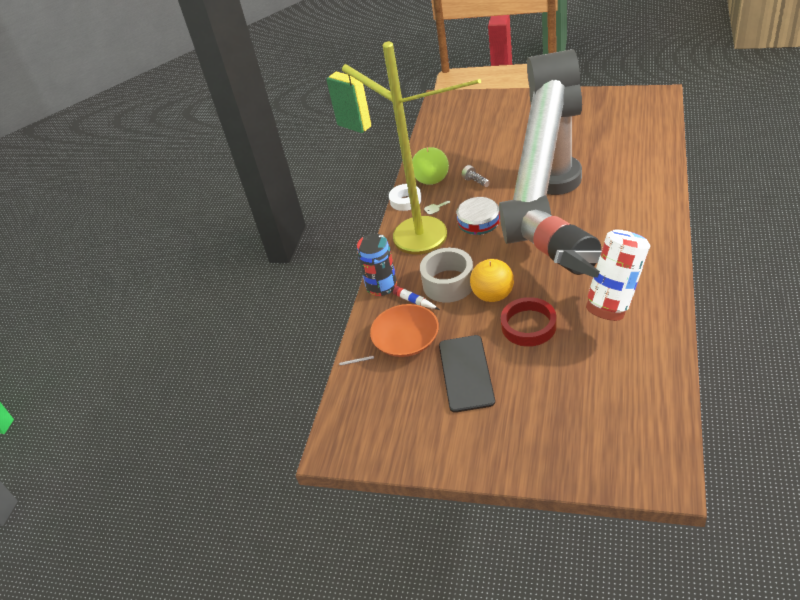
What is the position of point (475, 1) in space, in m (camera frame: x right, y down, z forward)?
(0.255, -1.006, 2.751)

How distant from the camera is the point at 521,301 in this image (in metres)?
1.439

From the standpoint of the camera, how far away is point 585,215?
1.614 metres

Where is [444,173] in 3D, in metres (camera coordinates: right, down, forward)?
(0.094, -0.268, 1.728)

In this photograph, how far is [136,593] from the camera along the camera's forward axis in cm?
216.4

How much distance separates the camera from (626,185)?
5.451 ft

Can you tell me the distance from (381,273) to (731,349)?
1419 millimetres

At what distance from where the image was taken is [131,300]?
301.5 cm

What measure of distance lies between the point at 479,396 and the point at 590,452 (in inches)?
7.81

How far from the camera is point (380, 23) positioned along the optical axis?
431.7 centimetres

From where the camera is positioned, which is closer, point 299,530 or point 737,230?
point 299,530

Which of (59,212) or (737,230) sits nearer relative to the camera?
(737,230)

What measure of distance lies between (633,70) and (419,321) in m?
2.611

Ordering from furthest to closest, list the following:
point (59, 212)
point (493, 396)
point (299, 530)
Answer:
1. point (59, 212)
2. point (299, 530)
3. point (493, 396)

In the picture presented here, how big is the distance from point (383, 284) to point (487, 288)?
0.199 m

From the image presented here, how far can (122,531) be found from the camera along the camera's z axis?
230.8 cm

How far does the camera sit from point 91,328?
2.938 meters
